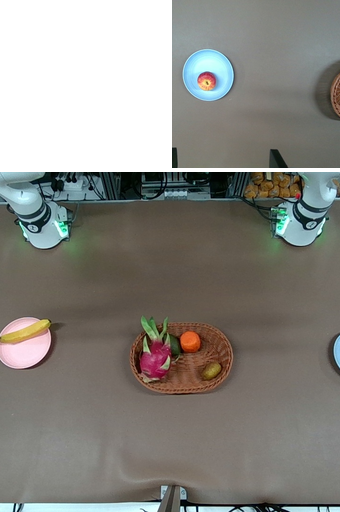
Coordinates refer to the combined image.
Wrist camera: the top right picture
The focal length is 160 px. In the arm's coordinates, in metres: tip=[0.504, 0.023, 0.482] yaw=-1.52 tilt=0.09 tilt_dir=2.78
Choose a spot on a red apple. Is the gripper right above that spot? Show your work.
Red apple: pixel (207, 81)
Going straight down, the gripper lands at: (235, 93)
Offset right in the picture ≈ -0.102 m
Offset up in the picture ≈ 0.057 m
Picture right, in the arm's axes = (cos(yaw), sin(yaw)) = (cos(-1.52), sin(-1.52)) = (0.051, -0.999)
Picture up, in the arm's axes = (-sin(yaw), cos(yaw)) = (0.999, 0.051)
Move = offset right × picture right + offset up × picture up = -0.102 × (0.051, -0.999) + 0.057 × (0.999, 0.051) = (0.052, 0.105) m
Target = tip + move = (0.504, 0.023) + (0.052, 0.105) = (0.556, 0.128) m
Length of the move = √(0.052² + 0.105²) = 0.117 m
Lined up (within 0.02 m)? 0.117 ≥ 0.02, so no
